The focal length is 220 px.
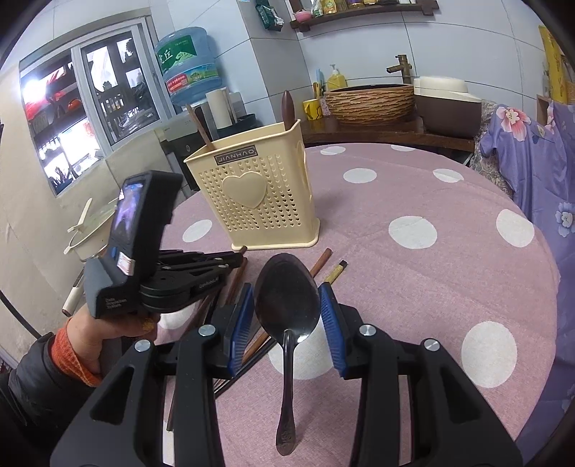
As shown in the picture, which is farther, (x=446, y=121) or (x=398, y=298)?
(x=446, y=121)

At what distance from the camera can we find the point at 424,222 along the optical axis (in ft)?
0.884

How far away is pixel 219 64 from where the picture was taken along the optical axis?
32.21 inches

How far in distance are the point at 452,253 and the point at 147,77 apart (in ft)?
4.570

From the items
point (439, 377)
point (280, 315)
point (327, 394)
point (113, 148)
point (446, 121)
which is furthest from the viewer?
point (113, 148)

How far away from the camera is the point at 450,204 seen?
0.916ft

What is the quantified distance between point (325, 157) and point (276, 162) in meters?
0.355

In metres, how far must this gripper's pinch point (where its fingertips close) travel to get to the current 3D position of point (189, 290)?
0.076

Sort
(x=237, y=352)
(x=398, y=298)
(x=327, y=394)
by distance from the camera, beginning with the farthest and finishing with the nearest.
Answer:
1. (x=398, y=298)
2. (x=327, y=394)
3. (x=237, y=352)

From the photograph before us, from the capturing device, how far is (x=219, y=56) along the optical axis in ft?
2.570

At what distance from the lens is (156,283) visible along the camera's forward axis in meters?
0.134

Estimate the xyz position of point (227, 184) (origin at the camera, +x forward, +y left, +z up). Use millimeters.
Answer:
(257, 71, 59)

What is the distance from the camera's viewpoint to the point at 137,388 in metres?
0.042

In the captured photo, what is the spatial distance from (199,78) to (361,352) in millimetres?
1055

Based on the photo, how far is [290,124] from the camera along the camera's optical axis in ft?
0.801

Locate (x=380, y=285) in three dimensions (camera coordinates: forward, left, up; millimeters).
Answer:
(219, -102, -56)

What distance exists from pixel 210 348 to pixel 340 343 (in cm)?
4.8

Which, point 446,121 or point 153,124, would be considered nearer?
point 446,121

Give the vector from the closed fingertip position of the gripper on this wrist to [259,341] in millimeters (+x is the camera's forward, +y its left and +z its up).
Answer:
(73, 28, -73)

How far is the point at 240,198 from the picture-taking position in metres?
0.268

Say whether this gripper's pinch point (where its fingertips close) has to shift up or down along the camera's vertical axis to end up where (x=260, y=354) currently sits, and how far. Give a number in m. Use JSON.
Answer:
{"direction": "down", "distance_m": 0.082}

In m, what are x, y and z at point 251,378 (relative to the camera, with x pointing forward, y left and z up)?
(0.174, 0.033, -0.137)

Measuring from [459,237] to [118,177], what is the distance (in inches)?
47.65

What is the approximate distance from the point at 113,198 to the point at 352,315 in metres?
1.126

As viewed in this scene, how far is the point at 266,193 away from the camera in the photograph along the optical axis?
0.259 m

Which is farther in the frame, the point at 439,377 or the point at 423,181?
the point at 423,181

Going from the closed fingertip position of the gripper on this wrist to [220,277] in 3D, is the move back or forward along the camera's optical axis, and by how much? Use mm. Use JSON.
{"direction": "forward", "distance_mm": 52}
